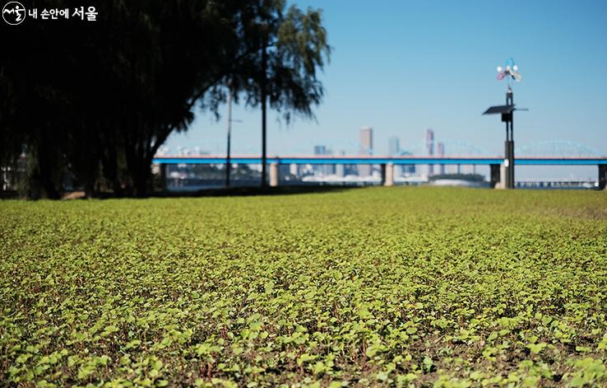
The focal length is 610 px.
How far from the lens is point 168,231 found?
12.6 metres

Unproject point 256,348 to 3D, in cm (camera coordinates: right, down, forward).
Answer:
(-36, 116, 459)

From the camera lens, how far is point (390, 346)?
438 cm

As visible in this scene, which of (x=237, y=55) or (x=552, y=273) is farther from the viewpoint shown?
(x=237, y=55)

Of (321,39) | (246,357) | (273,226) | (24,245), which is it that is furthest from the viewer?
(321,39)

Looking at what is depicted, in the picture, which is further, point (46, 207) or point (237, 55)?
point (237, 55)

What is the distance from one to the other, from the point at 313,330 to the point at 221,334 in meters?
0.76

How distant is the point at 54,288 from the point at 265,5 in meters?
26.4

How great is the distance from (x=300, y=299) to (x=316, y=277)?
1.28 metres

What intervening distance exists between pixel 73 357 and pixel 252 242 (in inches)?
252

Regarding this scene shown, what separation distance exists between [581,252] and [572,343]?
482 centimetres

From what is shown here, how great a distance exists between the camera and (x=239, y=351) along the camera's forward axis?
424 centimetres

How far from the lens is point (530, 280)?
6.88m

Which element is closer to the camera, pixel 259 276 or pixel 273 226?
pixel 259 276

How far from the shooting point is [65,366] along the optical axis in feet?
14.1

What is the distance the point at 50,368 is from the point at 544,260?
21.3 feet

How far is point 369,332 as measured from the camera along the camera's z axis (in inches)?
184

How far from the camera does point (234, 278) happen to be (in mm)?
7256

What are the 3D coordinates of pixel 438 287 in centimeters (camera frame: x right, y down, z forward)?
(144, 100, 644)

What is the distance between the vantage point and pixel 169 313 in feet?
18.1

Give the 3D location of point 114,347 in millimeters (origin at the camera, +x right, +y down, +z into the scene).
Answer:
(-1473, 1194, 4744)

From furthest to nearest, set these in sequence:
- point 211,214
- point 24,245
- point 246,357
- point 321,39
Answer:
point 321,39 → point 211,214 → point 24,245 → point 246,357

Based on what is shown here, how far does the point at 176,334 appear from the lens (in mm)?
4475
